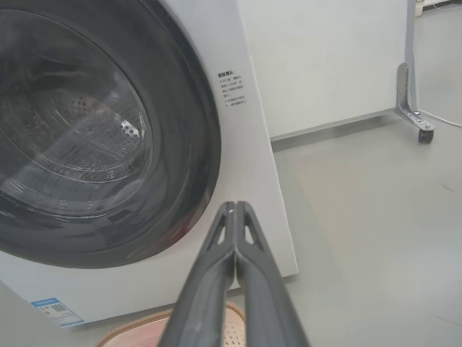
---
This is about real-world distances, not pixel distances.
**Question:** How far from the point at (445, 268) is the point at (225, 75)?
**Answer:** Taking depth into account, the point at (225, 75) and the point at (445, 268) are 0.566 m apart.

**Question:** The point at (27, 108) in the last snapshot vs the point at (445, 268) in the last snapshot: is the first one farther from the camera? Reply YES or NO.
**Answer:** NO.

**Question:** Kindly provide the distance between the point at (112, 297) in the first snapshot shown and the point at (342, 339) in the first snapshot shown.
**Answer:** The Euclidean distance from the point at (112, 297) in the first snapshot shown to the point at (342, 339) in the first snapshot shown measures 0.484 m.

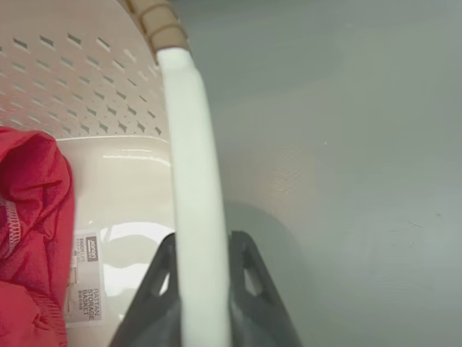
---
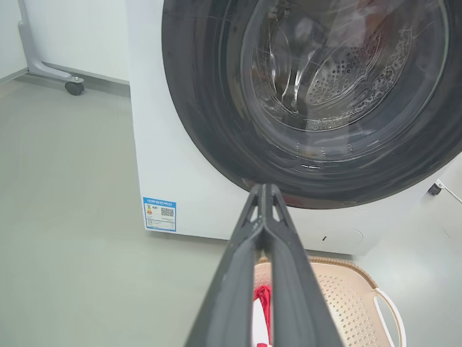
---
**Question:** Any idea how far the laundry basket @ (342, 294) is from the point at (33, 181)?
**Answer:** The distance separating the laundry basket @ (342, 294) and the point at (33, 181) is roughly 0.813 m.

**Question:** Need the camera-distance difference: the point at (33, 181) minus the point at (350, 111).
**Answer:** Behind the point at (350, 111), at a greater camera distance, sits the point at (33, 181), by 0.274 m.

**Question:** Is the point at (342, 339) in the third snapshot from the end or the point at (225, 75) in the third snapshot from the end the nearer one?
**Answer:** Comparing the point at (342, 339) in the third snapshot from the end and the point at (225, 75) in the third snapshot from the end, the smaller distance from the camera belongs to the point at (225, 75) in the third snapshot from the end.

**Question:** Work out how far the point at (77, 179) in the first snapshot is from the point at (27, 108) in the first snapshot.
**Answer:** Going straight from the point at (77, 179) in the first snapshot to the point at (27, 108) in the first snapshot covers 0.128 m.

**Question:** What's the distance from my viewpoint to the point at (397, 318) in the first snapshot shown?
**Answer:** The camera sees the point at (397, 318) in the first snapshot shown at a depth of 0.451 m.

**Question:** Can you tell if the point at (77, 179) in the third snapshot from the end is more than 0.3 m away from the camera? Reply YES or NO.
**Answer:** YES.

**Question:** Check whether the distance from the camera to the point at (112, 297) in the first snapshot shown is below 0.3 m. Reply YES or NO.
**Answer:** NO.

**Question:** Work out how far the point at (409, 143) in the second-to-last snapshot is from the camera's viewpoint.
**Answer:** Relative to the camera, the point at (409, 143) in the second-to-last snapshot sits at a depth of 0.225 m.

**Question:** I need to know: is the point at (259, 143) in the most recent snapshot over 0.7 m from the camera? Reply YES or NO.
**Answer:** NO.

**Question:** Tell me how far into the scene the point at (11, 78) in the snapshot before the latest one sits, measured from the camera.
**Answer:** The point at (11, 78) in the snapshot before the latest one has a depth from the camera of 0.206 m.

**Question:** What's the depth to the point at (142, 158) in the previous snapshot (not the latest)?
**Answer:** The z-distance from the camera to the point at (142, 158) in the previous snapshot (not the latest) is 0.231 m.

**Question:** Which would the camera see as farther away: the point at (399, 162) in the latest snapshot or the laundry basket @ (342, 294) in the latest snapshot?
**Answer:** Given the point at (399, 162) in the latest snapshot and the laundry basket @ (342, 294) in the latest snapshot, the farther one from the lens is the laundry basket @ (342, 294) in the latest snapshot.

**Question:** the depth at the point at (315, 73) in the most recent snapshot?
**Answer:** The point at (315, 73) in the most recent snapshot appears at a camera distance of 0.360 m.

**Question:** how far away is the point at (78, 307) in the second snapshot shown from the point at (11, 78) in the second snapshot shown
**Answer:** The direct distance between the point at (11, 78) in the second snapshot shown and the point at (78, 307) in the second snapshot shown works out to 0.123 m.

